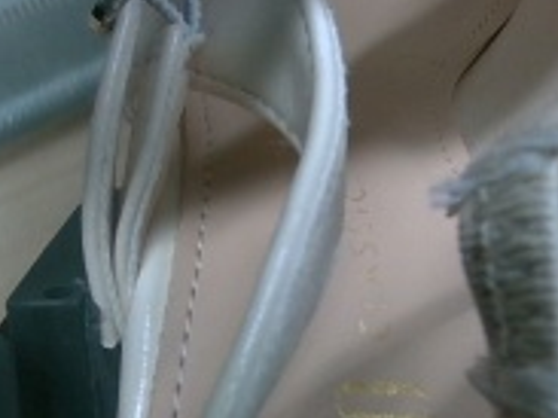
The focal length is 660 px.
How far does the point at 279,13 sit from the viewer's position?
0.334 feet

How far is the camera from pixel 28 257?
0.498 ft

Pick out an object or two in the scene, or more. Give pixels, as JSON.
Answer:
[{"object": "sandal", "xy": [364, 266]}]

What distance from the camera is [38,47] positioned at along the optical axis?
15.9 cm

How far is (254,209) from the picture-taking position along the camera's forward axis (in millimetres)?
104

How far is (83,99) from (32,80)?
12mm

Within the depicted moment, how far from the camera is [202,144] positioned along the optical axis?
108 millimetres

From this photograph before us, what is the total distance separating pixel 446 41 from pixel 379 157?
25mm

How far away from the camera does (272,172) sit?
4.19 inches

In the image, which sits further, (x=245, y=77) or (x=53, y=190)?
(x=53, y=190)

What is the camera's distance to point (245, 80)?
10.3 centimetres

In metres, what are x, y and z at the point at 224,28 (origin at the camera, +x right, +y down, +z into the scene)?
(-0.008, -0.027, 0.103)

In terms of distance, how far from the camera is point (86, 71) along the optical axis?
160 mm

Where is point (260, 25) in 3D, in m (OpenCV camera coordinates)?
(-0.003, -0.028, 0.102)

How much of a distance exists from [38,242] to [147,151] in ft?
0.223

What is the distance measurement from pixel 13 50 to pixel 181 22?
2.97 inches

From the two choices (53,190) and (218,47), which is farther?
(53,190)
